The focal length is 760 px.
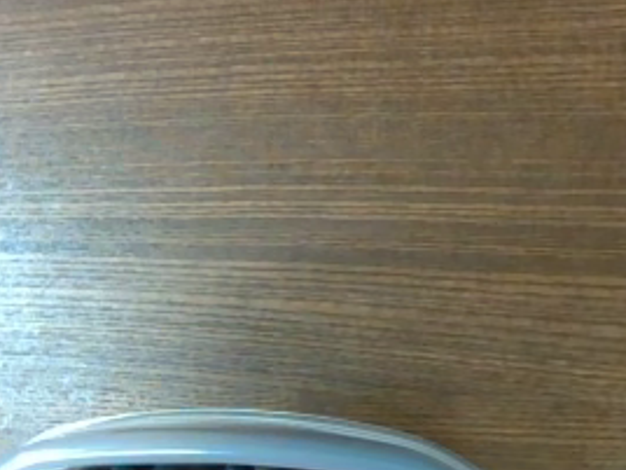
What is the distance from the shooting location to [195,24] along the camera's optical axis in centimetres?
28.5

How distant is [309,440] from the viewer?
185mm

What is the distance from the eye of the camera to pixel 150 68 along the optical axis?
288 millimetres

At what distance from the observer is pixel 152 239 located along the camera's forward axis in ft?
0.915

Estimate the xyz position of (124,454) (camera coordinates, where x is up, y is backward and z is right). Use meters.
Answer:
(-0.057, -0.197, -0.049)

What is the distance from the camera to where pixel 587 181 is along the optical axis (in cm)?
24.3

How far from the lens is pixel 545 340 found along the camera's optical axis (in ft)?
0.788

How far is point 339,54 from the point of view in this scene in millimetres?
270

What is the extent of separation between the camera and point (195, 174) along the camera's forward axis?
27.8 cm

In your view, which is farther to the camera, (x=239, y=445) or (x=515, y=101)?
(x=515, y=101)

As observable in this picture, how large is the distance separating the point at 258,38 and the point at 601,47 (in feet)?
0.391

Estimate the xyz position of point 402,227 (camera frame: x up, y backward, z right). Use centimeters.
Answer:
(0.2, -25.6, 3.1)

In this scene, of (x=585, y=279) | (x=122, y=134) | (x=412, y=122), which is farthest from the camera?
(x=122, y=134)

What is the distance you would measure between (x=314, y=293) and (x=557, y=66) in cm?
11.1

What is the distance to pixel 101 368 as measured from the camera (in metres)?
0.278

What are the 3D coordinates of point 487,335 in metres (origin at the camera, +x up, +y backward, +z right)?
(-0.033, -0.245, 0.057)

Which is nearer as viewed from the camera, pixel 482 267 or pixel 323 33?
pixel 482 267

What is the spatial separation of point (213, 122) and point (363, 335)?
9.4 cm

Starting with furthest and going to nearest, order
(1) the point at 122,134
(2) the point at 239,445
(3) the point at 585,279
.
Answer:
(1) the point at 122,134 → (3) the point at 585,279 → (2) the point at 239,445

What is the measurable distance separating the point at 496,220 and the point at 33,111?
181 mm

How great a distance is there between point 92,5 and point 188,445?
0.184 m

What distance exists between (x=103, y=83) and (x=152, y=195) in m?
0.049
